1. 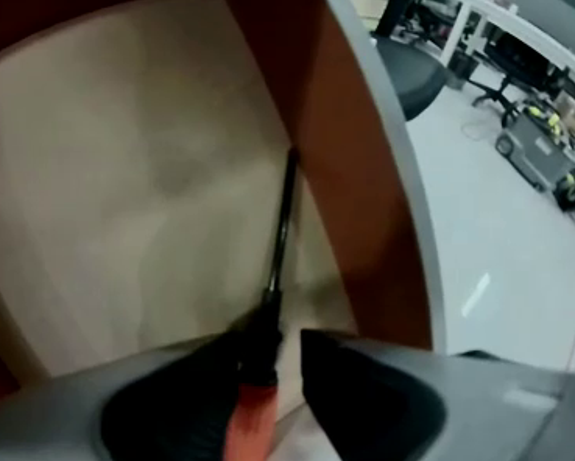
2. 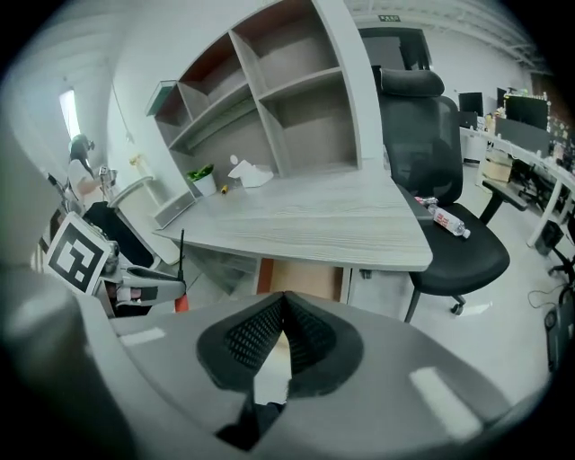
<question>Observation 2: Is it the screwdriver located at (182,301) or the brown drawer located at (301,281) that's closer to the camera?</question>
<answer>The screwdriver</answer>
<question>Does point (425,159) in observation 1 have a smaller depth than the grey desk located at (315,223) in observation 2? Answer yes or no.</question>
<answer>No</answer>
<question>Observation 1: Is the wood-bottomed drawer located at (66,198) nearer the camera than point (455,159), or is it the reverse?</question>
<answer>The wood-bottomed drawer located at (66,198)</answer>
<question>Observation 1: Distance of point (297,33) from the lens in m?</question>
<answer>0.075 m</answer>
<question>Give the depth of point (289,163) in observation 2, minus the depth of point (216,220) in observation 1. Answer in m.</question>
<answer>0.399 m</answer>
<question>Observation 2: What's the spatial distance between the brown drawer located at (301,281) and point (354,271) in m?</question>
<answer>0.122 m</answer>
